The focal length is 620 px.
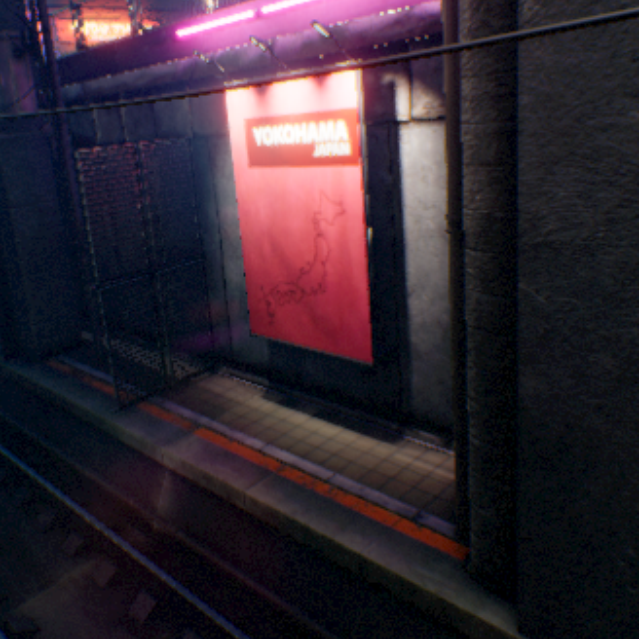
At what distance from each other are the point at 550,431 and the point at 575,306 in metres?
1.17

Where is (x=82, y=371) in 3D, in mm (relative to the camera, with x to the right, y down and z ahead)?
(-5377, 1150, 13567)

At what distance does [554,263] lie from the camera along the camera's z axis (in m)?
5.34

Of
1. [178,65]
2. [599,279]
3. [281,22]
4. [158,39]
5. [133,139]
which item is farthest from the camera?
[133,139]

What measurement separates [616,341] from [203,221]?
868 cm

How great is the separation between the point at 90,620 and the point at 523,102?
8.22 meters

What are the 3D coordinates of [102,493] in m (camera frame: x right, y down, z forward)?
(-4.13, 3.25, 11.55)

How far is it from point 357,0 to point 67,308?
32.3 feet

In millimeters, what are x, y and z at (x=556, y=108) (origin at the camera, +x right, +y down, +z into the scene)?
(1765, -1632, 4937)

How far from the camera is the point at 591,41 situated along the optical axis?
4647mm

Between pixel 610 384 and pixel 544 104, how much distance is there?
2269 millimetres

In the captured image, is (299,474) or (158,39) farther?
(158,39)

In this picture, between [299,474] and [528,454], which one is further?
[299,474]

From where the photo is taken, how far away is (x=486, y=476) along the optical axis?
6911 mm

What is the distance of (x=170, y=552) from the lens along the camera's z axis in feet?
32.9

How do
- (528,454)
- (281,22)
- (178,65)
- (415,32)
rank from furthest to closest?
(178,65) > (281,22) > (415,32) > (528,454)

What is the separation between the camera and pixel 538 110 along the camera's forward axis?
198 inches

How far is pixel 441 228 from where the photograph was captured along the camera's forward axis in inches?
354

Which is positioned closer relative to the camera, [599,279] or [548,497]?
[599,279]

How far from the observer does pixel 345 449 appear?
32.9 feet

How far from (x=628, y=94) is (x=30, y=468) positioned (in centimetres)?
1115

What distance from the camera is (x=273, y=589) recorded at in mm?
8788

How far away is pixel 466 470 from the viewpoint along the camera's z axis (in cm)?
770
